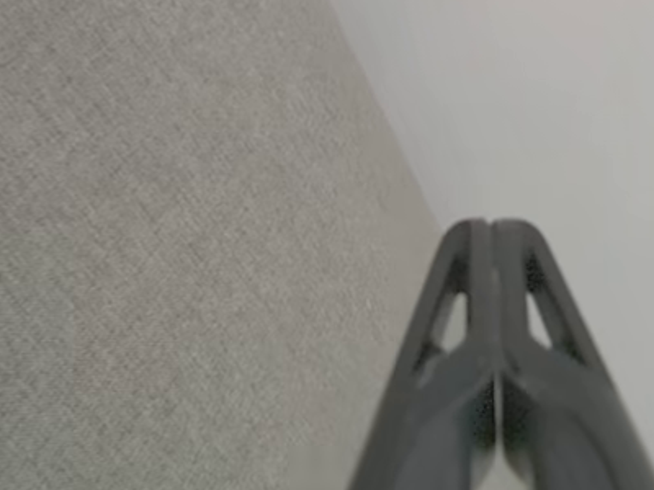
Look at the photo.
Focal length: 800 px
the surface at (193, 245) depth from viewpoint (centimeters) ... 27.3
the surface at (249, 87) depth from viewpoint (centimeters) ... 32.6
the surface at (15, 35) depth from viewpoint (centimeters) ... 23.2
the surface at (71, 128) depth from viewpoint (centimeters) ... 24.1
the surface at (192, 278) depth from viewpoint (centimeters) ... 26.9
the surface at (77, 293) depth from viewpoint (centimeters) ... 23.1
